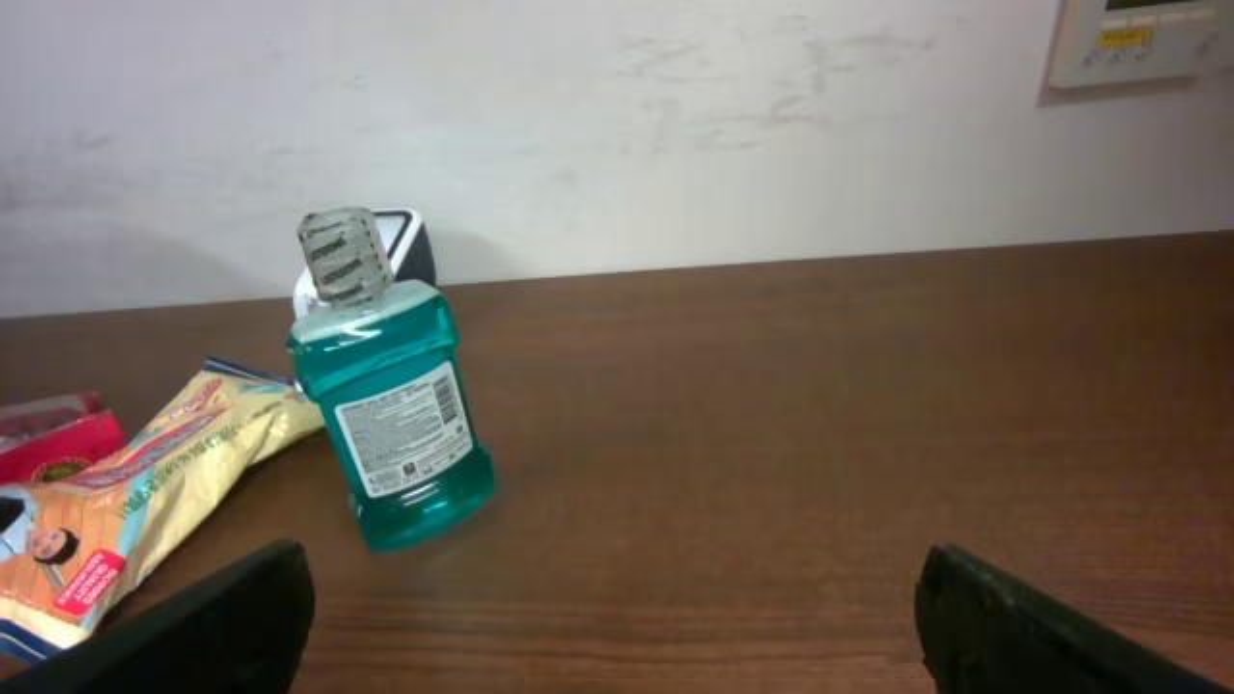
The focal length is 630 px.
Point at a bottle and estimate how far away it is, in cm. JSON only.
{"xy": [375, 344], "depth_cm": 28.0}
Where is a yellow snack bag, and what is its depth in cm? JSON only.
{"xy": [91, 527], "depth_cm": 30.7}
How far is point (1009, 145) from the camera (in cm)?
55.2
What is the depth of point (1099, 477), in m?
0.328
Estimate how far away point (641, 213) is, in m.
0.603
